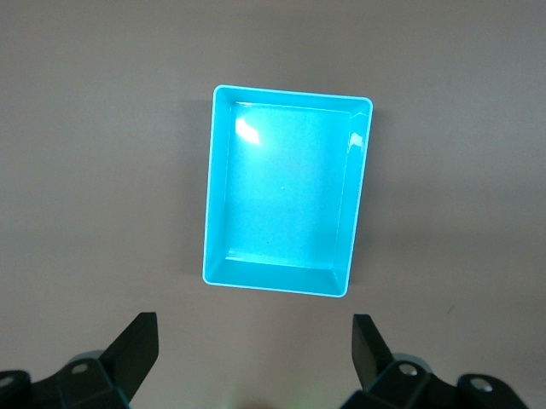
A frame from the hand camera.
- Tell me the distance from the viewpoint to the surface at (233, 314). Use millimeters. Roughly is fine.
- Roughly 671 mm from the viewpoint.
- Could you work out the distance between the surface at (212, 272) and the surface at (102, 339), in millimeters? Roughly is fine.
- I get 317 mm.
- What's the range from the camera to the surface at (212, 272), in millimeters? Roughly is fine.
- That's 585 mm.
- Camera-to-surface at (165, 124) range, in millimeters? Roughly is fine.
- 607 mm.
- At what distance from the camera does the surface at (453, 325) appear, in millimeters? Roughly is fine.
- 663 mm from the camera.
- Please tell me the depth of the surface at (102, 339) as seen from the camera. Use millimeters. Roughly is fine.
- 688 mm or so.
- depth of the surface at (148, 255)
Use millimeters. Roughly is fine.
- Around 653 mm.
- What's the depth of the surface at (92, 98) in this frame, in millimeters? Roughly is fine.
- Close to 602 mm.
